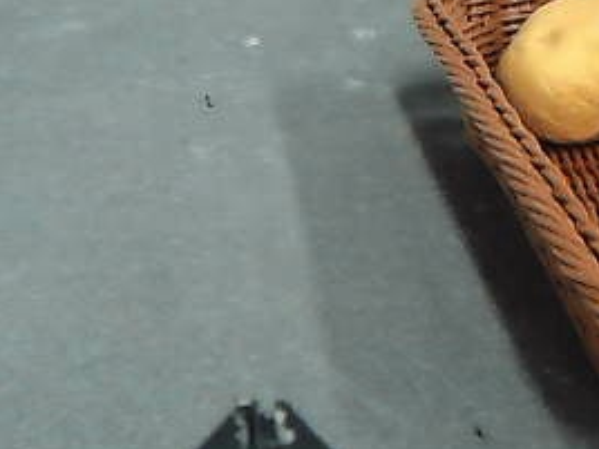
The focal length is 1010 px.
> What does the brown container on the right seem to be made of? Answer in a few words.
Woven wicker or similar strands
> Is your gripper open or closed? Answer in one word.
Closed
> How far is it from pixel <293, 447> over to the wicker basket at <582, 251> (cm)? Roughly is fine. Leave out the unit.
18
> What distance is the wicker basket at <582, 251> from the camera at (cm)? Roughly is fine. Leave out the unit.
28
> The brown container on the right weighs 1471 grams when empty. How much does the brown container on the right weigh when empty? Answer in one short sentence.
It weighs 1471 grams when empty.
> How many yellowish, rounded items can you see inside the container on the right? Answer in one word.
One
